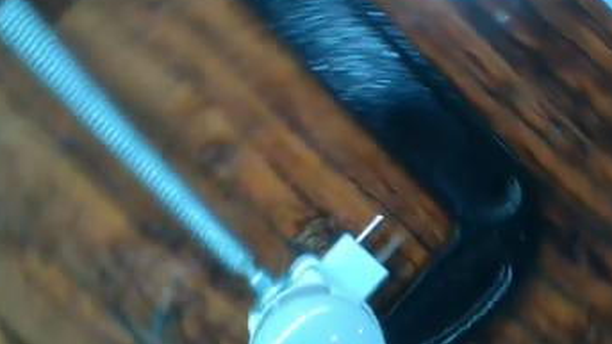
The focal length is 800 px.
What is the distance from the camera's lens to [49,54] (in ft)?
1.176

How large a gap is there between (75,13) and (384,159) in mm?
158

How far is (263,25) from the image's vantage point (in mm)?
379

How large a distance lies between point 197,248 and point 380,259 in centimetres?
8.6

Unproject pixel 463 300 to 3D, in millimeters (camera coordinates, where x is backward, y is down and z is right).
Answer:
(-374, 60, 73)

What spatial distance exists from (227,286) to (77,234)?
0.236 feet

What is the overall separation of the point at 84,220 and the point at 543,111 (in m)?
0.223

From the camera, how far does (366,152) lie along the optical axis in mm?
384

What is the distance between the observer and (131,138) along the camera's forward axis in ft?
1.203

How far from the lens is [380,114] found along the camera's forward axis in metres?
0.373

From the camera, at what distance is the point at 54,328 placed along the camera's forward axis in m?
0.379

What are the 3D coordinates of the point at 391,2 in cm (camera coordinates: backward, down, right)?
(-38.3, -8.2, 4.1)

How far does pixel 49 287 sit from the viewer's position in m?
0.379

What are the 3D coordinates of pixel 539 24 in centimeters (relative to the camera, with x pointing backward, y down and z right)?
(-38.5, -7.2, 11.4)

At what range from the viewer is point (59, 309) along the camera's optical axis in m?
0.379

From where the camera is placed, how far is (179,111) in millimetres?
380

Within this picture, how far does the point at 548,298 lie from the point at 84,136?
0.233 metres

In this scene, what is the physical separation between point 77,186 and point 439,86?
17.3 cm
